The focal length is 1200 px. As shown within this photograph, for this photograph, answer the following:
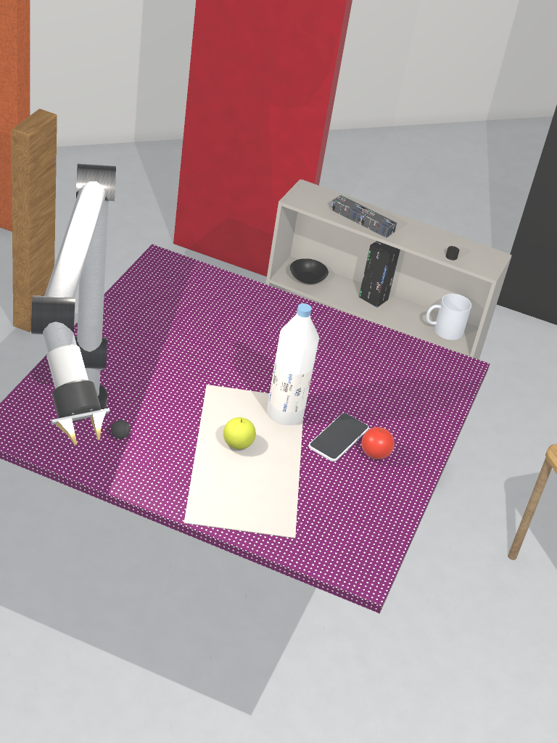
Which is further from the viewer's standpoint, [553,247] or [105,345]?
[553,247]

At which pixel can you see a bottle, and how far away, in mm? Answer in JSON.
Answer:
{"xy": [293, 368], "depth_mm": 2667}

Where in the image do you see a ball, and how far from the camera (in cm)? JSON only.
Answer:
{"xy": [120, 429], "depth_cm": 264.3}

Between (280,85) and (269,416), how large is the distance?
5.870 feet

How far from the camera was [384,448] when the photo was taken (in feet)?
8.825

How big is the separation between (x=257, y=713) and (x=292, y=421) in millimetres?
891

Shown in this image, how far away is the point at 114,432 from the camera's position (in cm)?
264.8

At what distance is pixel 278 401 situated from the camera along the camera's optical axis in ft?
8.985

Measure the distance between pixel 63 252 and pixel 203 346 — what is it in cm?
75.1

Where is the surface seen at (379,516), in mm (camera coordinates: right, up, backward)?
(220, -314, -2597)

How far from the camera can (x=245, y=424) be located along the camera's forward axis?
8.735 ft

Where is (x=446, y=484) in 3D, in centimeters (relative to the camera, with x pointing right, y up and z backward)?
(55.3, -37.2, -393.9)

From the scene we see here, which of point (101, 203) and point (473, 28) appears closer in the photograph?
point (101, 203)

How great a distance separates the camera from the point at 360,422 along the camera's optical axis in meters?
2.809

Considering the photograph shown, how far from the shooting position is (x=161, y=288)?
311.9 centimetres

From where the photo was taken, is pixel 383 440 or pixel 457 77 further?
pixel 457 77

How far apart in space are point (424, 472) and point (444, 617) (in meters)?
0.941

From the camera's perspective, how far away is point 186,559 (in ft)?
11.629

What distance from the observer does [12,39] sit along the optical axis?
13.701ft
